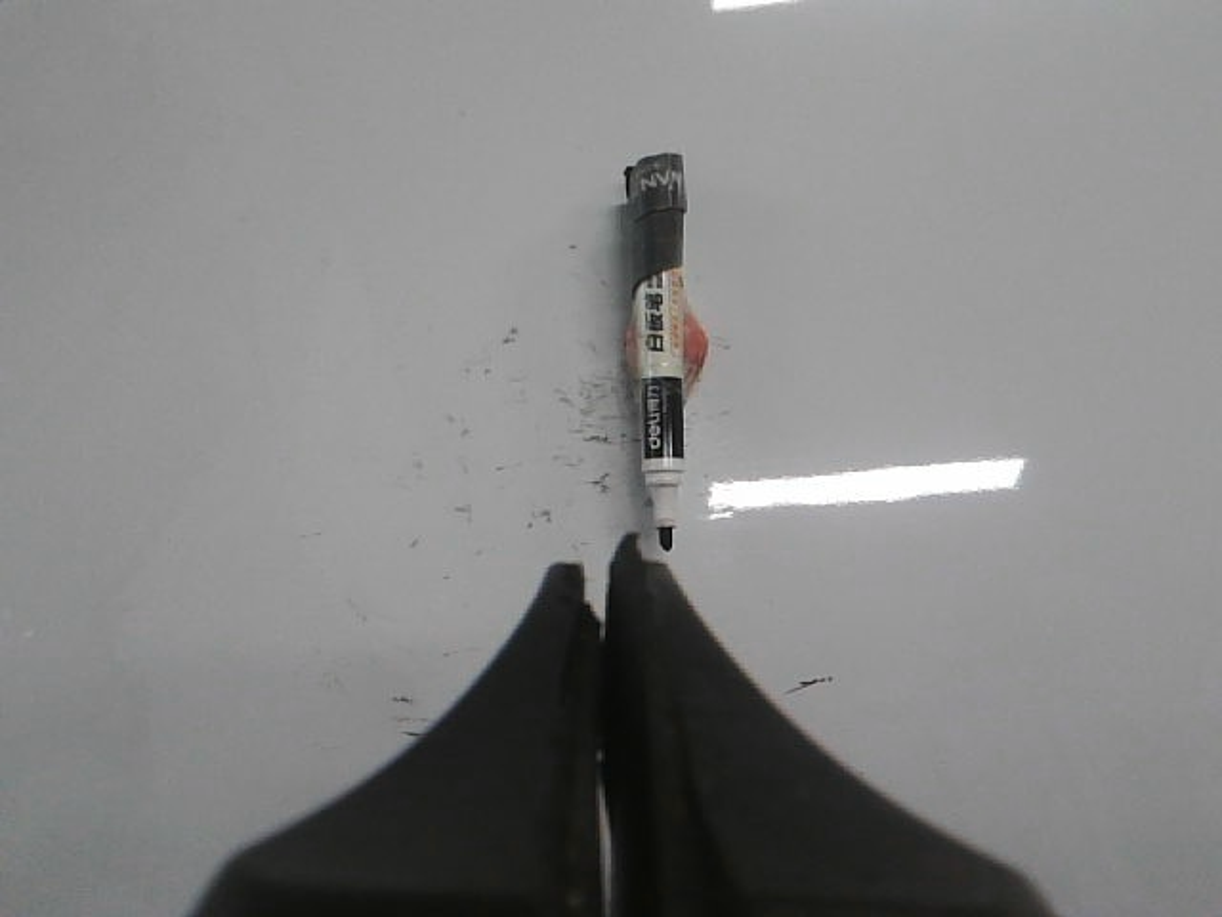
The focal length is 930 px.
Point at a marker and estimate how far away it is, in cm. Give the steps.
Position in the image: (655, 180)
Endpoints: (655, 155), (664, 547)
Apparent size = sqrt((664 - 655)^2 + (547 - 155)^2) = 392 px
True size: about 13.8 cm
Depth = focal length * true size / apparent size = 930 * 13.8 / 392 = 32.7 cm
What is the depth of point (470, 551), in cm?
33.7
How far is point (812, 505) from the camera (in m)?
0.335
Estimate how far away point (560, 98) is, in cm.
36.1
